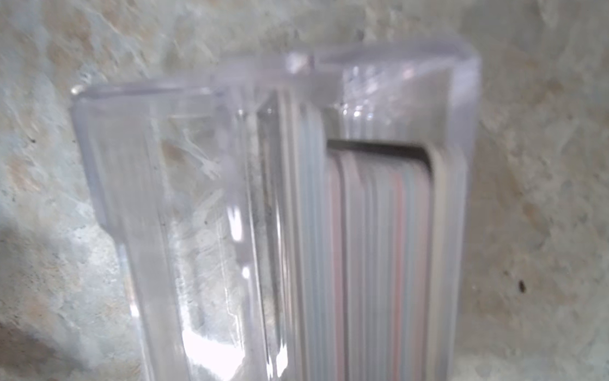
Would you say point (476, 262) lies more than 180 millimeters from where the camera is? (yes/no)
No.
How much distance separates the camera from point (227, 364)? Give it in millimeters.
That's 132 millimeters.
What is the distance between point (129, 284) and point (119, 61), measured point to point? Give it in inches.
Approximately 2.7 inches.
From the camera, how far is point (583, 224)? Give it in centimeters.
Depth: 10.0 centimeters.
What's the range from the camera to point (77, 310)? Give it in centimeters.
Approximately 14.3 centimeters.
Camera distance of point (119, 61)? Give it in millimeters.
About 124 millimeters.
